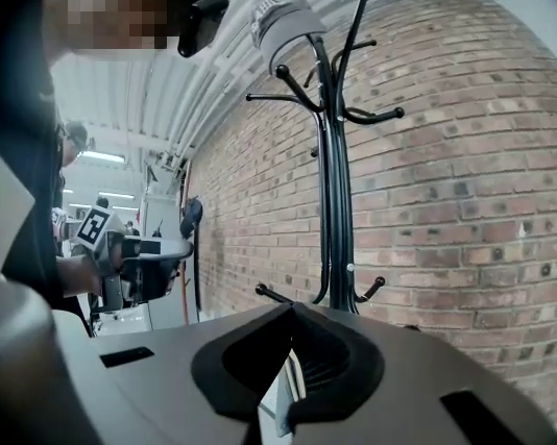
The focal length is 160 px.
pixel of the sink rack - No sink rack in this image.
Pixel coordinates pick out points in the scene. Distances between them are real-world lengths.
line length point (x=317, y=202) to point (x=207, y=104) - 1645 mm.
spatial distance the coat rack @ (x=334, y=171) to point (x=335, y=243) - 111 mm.
